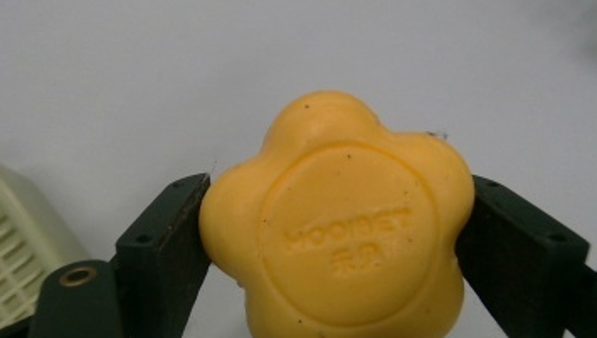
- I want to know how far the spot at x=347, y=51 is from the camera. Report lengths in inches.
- approx. 9.4 inches
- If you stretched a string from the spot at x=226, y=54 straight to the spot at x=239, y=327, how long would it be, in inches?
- approx. 6.5 inches
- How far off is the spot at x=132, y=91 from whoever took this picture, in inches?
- approx. 8.8 inches
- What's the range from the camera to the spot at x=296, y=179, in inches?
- approx. 2.7 inches
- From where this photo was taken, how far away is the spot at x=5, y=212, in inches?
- approx. 6.3 inches
